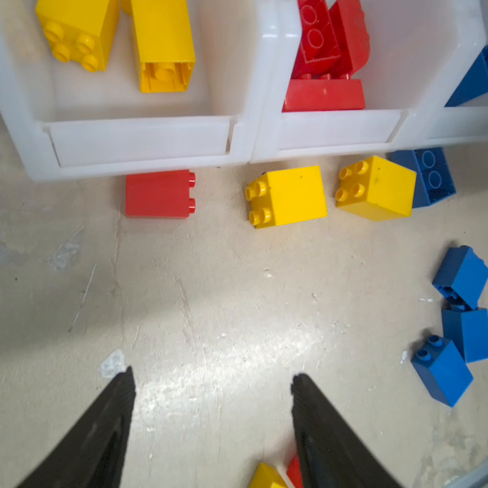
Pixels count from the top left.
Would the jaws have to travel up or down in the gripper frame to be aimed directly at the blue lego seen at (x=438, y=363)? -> It's down in the gripper's frame.
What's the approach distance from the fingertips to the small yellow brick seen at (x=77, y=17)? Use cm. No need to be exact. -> 11 cm in the pointing direction.
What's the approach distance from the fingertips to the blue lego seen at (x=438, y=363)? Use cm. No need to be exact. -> 9 cm in the pointing direction.
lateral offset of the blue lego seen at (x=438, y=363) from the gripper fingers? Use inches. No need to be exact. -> I'd say 7 in to the right.
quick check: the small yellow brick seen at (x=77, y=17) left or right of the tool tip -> Left for the small yellow brick seen at (x=77, y=17).
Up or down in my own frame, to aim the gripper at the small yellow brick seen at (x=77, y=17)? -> It's up in the gripper's frame.
